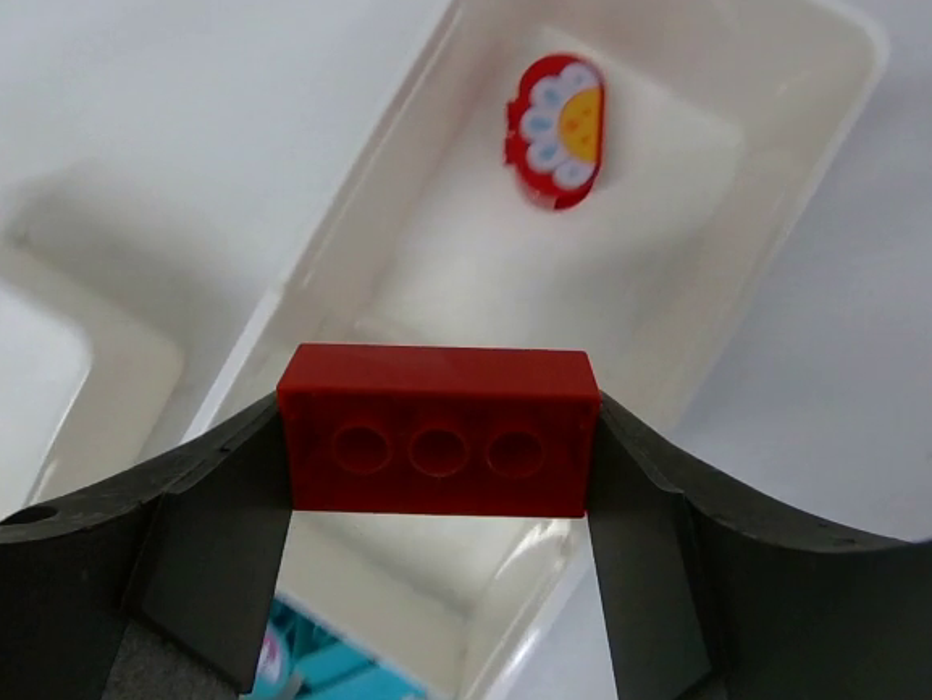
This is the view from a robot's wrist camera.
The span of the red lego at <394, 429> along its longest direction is 6.2 cm.
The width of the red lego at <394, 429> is 3.4 cm.
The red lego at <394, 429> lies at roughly 12.4 cm from the camera.
